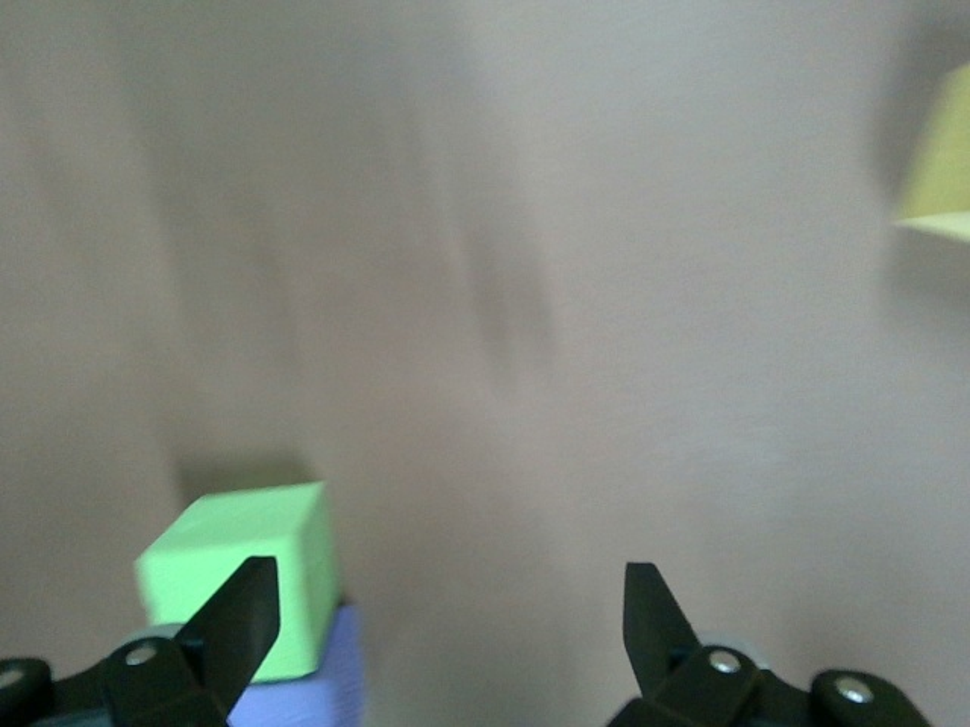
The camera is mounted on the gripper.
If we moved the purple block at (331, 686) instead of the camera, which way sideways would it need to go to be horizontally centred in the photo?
right
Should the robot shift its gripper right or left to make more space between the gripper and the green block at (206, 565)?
right
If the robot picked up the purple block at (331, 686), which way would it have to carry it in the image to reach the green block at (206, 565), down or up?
up
